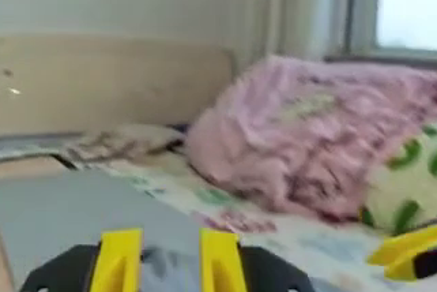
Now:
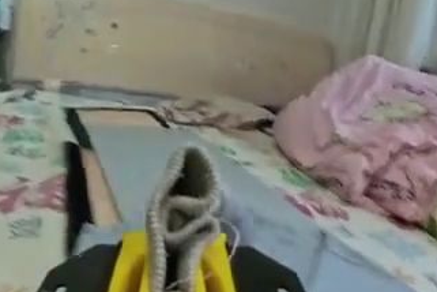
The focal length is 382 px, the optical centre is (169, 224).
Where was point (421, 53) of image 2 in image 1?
[322, 45]
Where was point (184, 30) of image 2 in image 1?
[78, 64]
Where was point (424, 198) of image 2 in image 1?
[351, 189]
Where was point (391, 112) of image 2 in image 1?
[301, 108]
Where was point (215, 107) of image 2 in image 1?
[121, 137]
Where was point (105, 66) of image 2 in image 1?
[2, 114]
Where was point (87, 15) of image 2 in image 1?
out of view
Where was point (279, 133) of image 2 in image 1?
[191, 151]
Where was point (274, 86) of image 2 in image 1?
[178, 105]
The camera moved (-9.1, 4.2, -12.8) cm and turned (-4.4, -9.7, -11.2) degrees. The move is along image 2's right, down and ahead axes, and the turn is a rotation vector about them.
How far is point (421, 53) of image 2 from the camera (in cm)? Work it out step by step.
Same point in image 1: (322, 45)
Lens distortion: too large to triangulate
Estimated depth: about 233.5 cm
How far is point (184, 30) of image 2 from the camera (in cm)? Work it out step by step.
Same point in image 1: (78, 64)
Lens distortion: too large to triangulate
Estimated depth: about 295.9 cm
